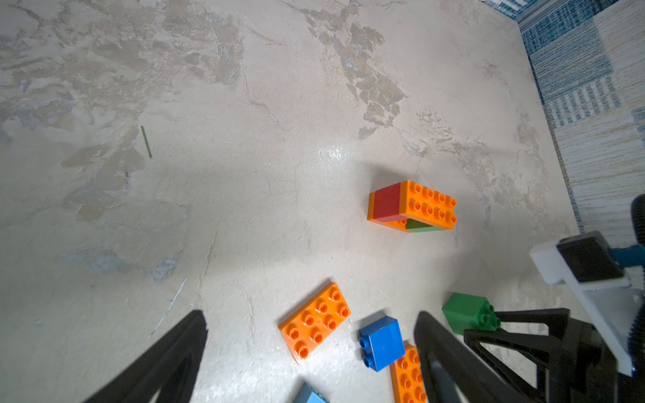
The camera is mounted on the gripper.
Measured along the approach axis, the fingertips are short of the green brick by 106 mm.
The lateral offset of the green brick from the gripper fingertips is 171 mm right.
